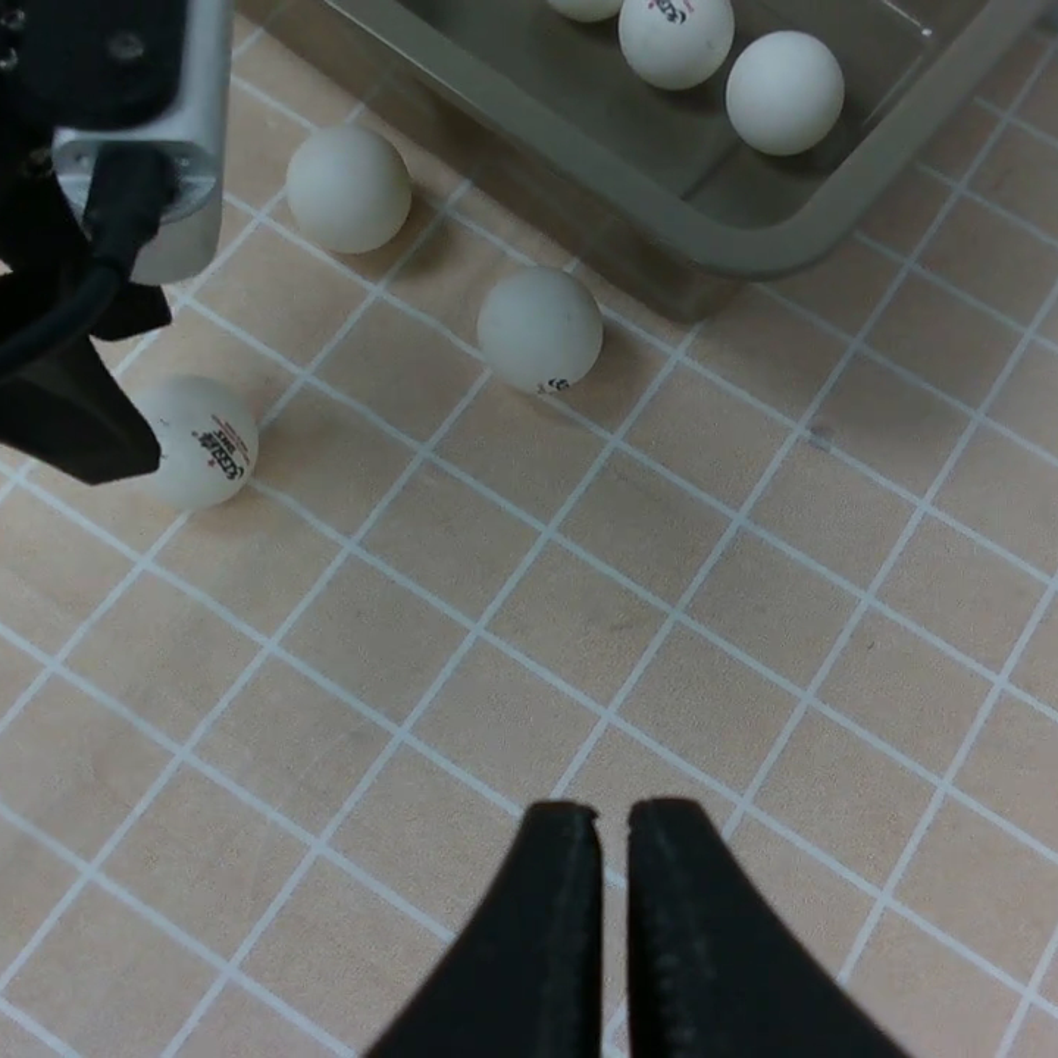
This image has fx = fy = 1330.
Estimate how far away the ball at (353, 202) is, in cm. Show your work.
True span ≈ 3.9 cm
Edges: (324, 130), (372, 250)
Apparent span = sqrt((372 - 324)^2 + (250 - 130)^2) = 129 px
Distance = focal length * true span / apparent span = 1330 * 3.9 / 129 = 40.2 cm
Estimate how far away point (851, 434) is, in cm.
44.3
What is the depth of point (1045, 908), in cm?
39.2
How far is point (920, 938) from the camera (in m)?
0.385
